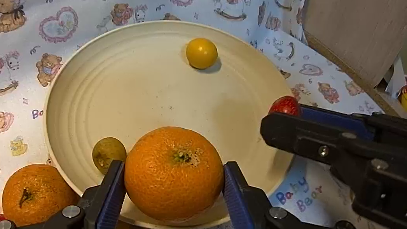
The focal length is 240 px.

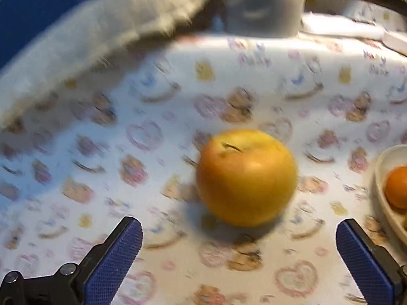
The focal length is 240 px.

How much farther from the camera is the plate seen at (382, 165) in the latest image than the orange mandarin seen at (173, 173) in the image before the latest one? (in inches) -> 5.7 inches
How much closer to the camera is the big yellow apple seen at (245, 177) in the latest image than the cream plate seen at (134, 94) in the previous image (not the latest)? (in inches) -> 1.3 inches
